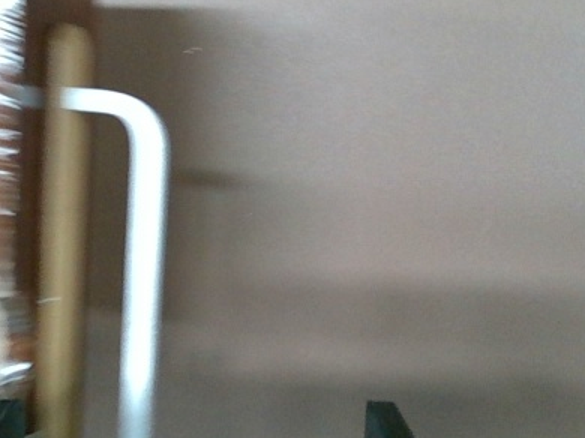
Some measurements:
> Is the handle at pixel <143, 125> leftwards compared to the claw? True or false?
True
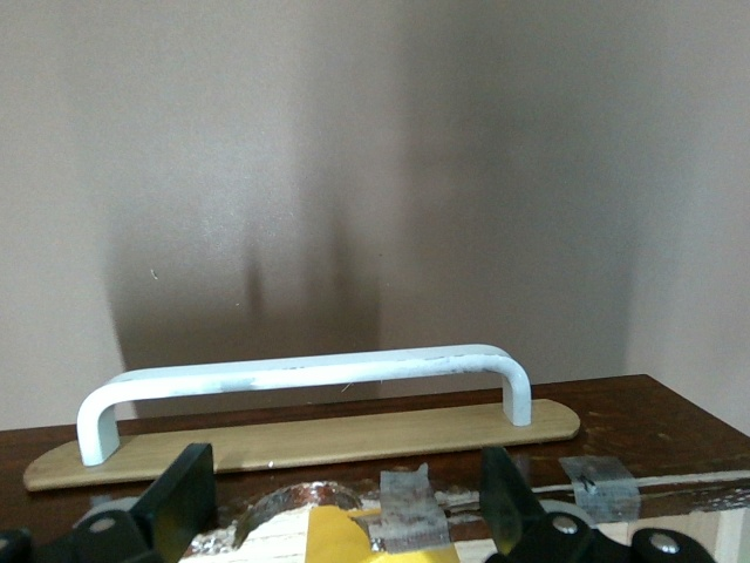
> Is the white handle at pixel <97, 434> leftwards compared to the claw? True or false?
True
